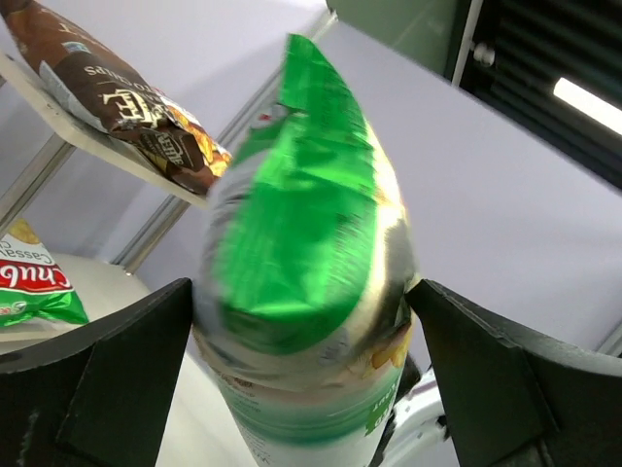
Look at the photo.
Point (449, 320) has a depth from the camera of 4.5 in.
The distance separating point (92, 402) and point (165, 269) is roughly 41.4 in.
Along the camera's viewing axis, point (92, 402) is 3.0 in out.
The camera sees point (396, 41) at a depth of 70.9 in.
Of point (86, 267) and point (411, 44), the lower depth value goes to point (86, 267).
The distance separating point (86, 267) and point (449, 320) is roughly 32.8 in.
